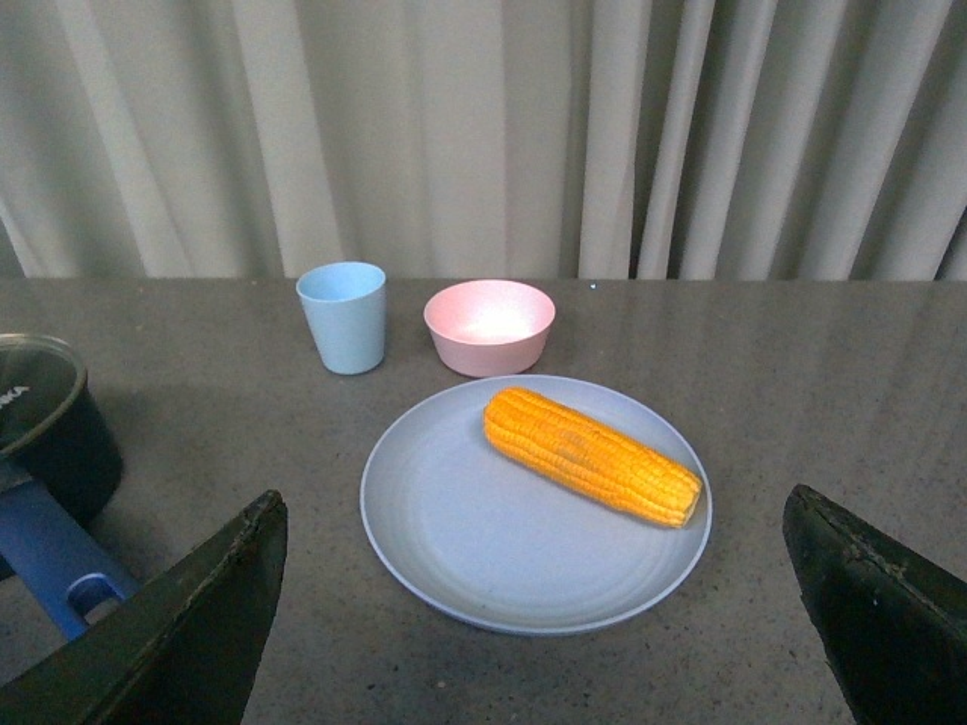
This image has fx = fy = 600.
How wide does the hand have to open to take the corn @ (593,455)?
4.9 centimetres
How far does the corn @ (593,455) extend at its longest?
15.5 centimetres
So how far is the pot @ (49,431) from the pale blue plate @ (455,535)?
25.9 centimetres
